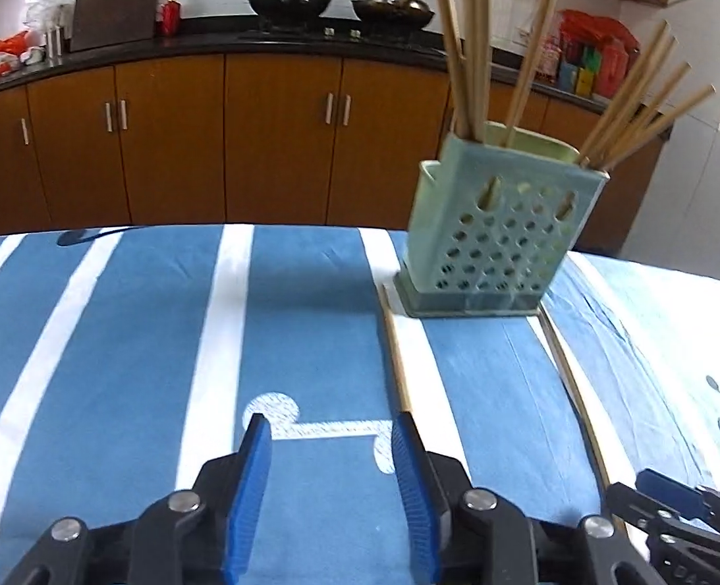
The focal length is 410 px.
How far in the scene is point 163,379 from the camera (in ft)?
0.74

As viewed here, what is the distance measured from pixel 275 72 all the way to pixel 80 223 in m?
0.94

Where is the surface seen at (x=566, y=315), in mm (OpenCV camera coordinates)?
(195, 18, 346)

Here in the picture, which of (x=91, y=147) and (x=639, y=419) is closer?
(x=639, y=419)

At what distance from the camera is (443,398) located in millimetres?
248

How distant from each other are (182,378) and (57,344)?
0.11m

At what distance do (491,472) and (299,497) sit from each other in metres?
0.11

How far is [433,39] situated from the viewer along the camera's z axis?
1.60 metres

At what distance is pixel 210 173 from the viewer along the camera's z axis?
51.63 inches

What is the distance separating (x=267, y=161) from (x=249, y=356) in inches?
47.65

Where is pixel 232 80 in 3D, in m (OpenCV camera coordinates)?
(-0.393, -0.686, 1.123)

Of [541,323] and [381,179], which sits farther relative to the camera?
[381,179]

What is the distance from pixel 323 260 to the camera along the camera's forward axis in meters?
0.35

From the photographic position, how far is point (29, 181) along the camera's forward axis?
1132 millimetres

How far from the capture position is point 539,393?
0.862 feet

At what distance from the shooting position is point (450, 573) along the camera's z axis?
0.196ft

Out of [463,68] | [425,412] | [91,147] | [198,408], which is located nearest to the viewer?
[463,68]

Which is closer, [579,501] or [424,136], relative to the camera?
[579,501]

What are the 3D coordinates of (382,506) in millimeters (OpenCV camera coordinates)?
(13, 108, 184)

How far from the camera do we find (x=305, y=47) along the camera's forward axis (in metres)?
1.10

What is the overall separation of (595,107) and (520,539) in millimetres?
1767

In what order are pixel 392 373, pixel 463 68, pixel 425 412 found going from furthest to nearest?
1. pixel 392 373
2. pixel 425 412
3. pixel 463 68

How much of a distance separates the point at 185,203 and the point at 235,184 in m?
0.20
